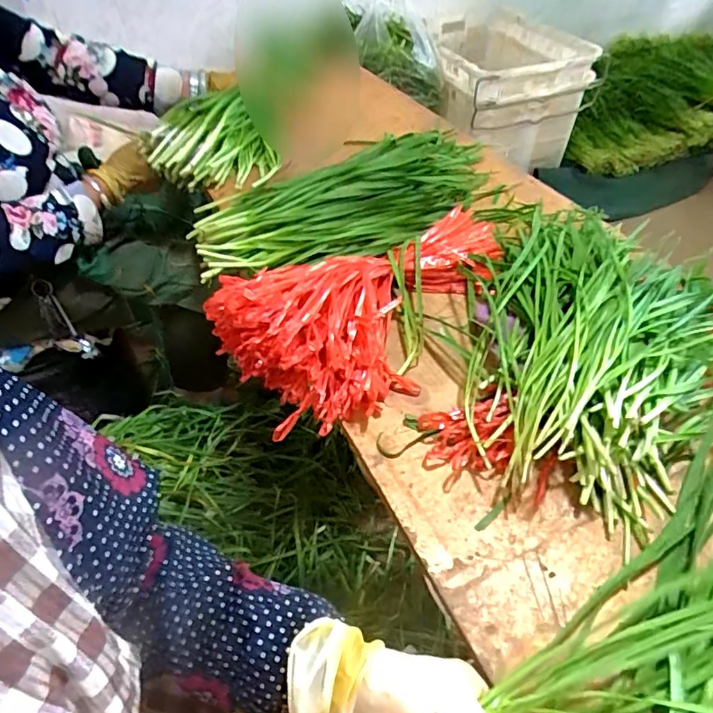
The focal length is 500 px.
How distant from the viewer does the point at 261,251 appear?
620 millimetres

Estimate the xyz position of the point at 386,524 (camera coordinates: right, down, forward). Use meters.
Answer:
(0.063, 0.352, 1.052)

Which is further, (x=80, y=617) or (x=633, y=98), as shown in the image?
(x=633, y=98)

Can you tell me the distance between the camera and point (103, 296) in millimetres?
860

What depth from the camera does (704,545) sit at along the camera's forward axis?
1.259 feet

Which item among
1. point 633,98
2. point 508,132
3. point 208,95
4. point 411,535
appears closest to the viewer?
point 411,535

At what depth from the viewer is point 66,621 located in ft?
0.663

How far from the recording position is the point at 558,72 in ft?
5.570

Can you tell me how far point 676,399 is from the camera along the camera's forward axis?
41.3 centimetres

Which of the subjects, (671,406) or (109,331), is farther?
(109,331)

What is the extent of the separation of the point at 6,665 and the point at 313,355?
33.4 centimetres

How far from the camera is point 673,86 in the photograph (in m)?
2.164

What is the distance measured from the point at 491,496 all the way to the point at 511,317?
0.184m

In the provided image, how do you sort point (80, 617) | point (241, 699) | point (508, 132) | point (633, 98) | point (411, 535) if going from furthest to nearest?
point (633, 98)
point (508, 132)
point (411, 535)
point (241, 699)
point (80, 617)

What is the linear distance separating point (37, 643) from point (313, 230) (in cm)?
54.8

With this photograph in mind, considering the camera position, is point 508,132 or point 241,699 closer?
point 241,699

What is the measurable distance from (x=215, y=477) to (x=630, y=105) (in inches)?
90.60

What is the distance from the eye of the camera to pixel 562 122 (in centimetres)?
182.7

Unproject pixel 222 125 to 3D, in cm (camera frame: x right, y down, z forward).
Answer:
(-20.9, -36.1, 78.5)

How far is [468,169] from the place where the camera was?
78.4 centimetres

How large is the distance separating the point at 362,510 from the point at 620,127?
208.4 cm

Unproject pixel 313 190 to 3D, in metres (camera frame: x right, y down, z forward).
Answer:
(-0.059, -0.226, 0.682)

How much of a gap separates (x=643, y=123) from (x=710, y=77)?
0.273 m
